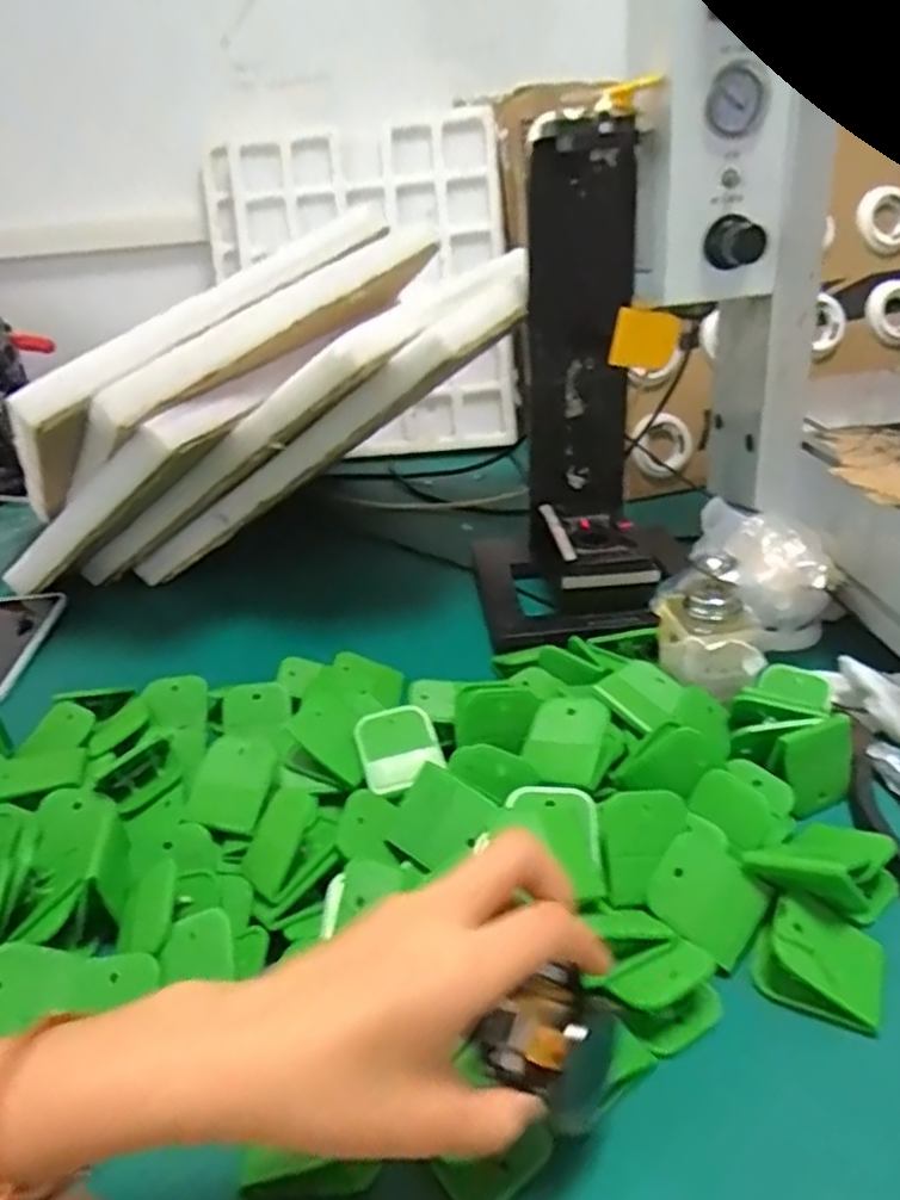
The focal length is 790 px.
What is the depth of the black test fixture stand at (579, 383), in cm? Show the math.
Edge pixels: (532, 130), (586, 637)
Physical size ≈ 41.0 cm
Apparent size = √((586 - 532)² + (637 - 130)²) = 510 px
Depth = focal length · physical size / apparent size = 790 · 41.0 / 510 = 63.5 cm
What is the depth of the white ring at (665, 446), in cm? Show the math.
Edge pixels: (662, 411), (662, 480)
Physical size ≈ 7.9 cm
Apparent size = 480 - 411 = 69 px
Depth = focal length · physical size / apparent size = 790 · 7.9 / 69 = 90.4 cm
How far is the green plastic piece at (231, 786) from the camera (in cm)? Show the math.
Edge pixels: (250, 736), (213, 831)
Physical size ≈ 6.0 cm
Apparent size = √((250 - 213)² + (831 - 736)²) = 102 px
Depth = focal length · physical size / apparent size = 790 · 6.0 / 102 = 46.5 cm
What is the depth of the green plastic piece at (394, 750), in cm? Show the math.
Edge pixels: (377, 711), (403, 791)
Physical size ≈ 5.1 cm
Apparent size = √((403 - 377)² + (791 - 711)²) = 84 px
Depth = focal length · physical size / apparent size = 790 · 5.1 / 84 = 48.0 cm
